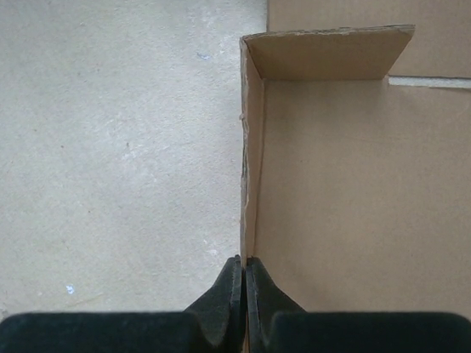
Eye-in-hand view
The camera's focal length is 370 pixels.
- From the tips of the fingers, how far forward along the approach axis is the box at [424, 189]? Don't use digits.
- four centimetres
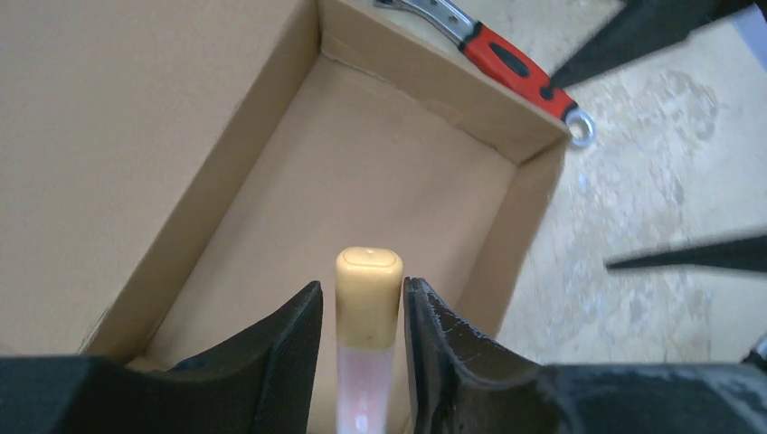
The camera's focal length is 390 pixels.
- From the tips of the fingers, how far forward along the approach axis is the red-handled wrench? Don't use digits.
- twenty-two centimetres
